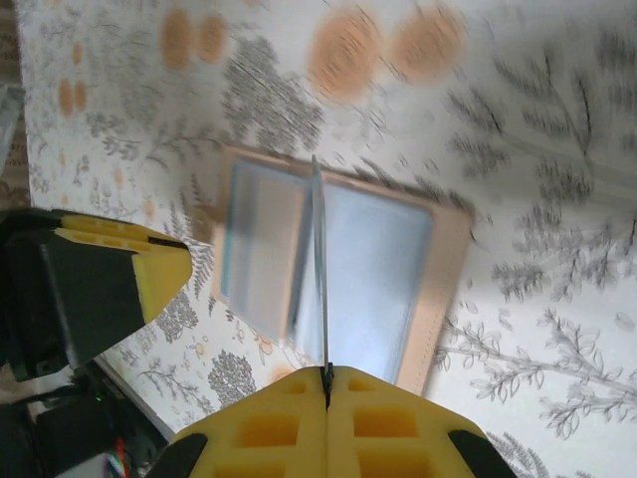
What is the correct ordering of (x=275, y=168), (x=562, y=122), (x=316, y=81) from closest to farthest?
(x=562, y=122)
(x=316, y=81)
(x=275, y=168)

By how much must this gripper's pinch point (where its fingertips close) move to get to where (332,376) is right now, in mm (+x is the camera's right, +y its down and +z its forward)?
(1, -6, -10)

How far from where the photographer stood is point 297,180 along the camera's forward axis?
20.4 centimetres

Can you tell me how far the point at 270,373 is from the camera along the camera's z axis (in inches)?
9.74

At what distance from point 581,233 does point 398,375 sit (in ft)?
0.329

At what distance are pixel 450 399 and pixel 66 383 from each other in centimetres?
49.3

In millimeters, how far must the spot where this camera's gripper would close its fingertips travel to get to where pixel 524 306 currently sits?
93

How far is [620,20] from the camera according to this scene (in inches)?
4.66

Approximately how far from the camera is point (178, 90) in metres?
0.271

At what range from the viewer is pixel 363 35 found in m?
0.174

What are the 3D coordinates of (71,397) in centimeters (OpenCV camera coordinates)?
(-26.8, 17.0, 41.2)

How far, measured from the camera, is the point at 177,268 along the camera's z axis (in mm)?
195

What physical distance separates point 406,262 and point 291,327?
0.089 metres

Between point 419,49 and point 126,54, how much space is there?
10.20 inches

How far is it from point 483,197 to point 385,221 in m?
0.043

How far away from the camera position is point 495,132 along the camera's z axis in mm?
145

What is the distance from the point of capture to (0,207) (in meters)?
0.542

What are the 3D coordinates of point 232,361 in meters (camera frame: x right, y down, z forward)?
(-0.062, 0.086, 0.272)

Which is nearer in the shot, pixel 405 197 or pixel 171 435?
pixel 405 197

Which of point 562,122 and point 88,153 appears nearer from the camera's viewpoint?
point 562,122

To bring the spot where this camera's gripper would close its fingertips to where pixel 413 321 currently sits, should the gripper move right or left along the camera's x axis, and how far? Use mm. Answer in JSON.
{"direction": "right", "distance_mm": 40}

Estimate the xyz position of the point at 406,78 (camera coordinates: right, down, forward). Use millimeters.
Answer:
(36, -68, 164)

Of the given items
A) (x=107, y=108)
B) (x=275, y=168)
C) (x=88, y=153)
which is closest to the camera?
(x=275, y=168)

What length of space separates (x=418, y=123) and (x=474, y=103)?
0.078 ft

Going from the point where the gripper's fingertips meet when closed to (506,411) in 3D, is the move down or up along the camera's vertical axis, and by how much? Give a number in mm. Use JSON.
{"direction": "down", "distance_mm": 34}

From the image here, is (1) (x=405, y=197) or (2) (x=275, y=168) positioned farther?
(2) (x=275, y=168)

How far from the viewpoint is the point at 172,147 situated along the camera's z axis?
28.5 cm
